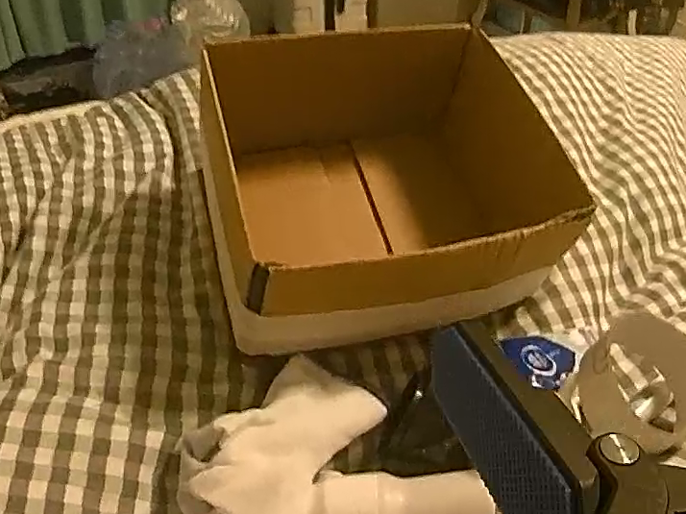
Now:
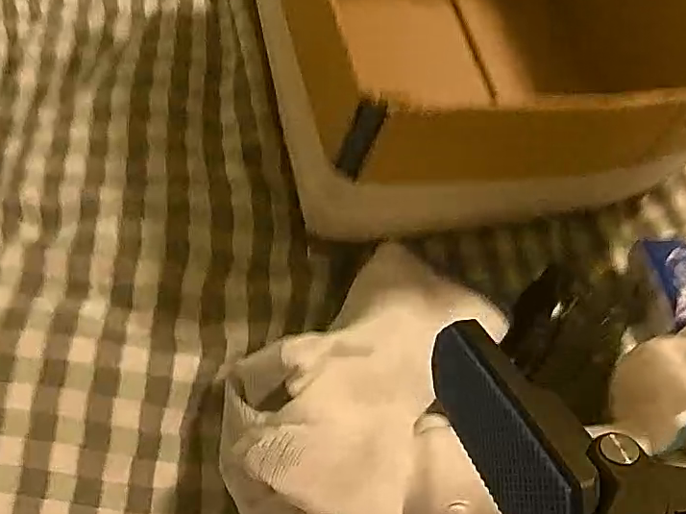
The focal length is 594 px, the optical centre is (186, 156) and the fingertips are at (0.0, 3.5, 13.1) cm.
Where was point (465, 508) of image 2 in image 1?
out of view
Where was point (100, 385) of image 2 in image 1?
[97, 449]
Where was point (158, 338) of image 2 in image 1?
[136, 421]
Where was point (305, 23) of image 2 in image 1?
[226, 210]
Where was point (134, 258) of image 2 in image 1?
[120, 370]
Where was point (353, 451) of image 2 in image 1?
[263, 482]
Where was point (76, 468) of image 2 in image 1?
[82, 501]
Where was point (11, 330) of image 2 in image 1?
[36, 415]
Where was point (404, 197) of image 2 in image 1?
[297, 324]
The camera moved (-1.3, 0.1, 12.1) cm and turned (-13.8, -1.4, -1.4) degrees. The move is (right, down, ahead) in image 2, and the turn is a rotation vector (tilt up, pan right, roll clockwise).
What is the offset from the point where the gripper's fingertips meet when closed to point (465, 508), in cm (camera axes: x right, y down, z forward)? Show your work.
Match in image 1: out of view, so can't triangulate
Estimated depth ≈ 16.7 cm
Right of the camera ≈ 9.9 cm
Down from the camera ≈ 12.6 cm
Offset = (right, down, depth) - fingertips = (9.9, 12.6, 16.7) - (0.0, 3.5, 13.1) = (9.9, 9.1, 3.6) cm
Between the fingers? no
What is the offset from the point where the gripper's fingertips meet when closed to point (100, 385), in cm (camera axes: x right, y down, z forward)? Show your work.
Match in image 1: (97, 449)
Lens distortion: too large to triangulate
Estimated depth ≈ 20.5 cm
Right of the camera ≈ -3.2 cm
Down from the camera ≈ 8.4 cm
Offset = (right, down, depth) - fingertips = (-3.2, 8.4, 20.5) - (0.0, 3.5, 13.1) = (-3.2, 4.9, 7.4) cm
Between the fingers? no
